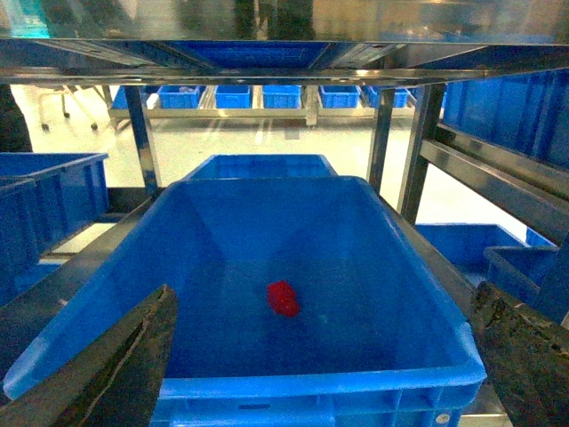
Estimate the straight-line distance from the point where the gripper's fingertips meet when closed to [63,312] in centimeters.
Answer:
28.2

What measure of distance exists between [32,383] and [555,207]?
625mm

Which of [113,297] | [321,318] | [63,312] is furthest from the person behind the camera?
[321,318]

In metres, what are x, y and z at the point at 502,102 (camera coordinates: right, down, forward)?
(0.456, -0.257, 0.758)

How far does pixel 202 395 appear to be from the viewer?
0.733 feet

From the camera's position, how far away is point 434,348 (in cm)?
30.2

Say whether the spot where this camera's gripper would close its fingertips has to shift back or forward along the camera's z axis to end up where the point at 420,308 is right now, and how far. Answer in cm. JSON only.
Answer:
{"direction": "forward", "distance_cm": 23.1}

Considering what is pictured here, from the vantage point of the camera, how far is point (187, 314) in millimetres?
539

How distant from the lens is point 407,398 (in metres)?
0.243

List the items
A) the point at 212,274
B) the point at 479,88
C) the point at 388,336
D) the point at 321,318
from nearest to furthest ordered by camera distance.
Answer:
the point at 388,336 → the point at 321,318 → the point at 212,274 → the point at 479,88

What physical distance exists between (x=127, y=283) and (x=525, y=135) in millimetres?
729

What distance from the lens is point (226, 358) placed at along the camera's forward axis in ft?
1.533

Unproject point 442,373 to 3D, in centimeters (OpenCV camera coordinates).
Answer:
(10.0, 9.8, 23.2)

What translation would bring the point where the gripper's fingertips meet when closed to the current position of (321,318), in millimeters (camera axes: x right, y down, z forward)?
(38, 121, 431)

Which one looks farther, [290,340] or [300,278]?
[300,278]

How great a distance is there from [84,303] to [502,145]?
0.796 meters

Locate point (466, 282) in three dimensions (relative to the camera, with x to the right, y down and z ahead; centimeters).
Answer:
(28.5, 9.6, 57.3)

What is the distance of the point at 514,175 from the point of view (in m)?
0.648

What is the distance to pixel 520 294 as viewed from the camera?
0.692 metres

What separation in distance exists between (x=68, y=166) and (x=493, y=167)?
943 millimetres

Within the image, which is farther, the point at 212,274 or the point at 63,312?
the point at 212,274

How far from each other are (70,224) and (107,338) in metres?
0.948

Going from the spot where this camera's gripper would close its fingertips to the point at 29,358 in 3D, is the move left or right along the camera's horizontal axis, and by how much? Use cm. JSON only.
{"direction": "left", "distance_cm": 19.1}

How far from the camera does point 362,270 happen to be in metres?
0.573

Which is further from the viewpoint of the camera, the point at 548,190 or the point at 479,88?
the point at 479,88

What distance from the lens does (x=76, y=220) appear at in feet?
3.001

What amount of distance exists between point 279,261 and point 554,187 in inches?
18.32
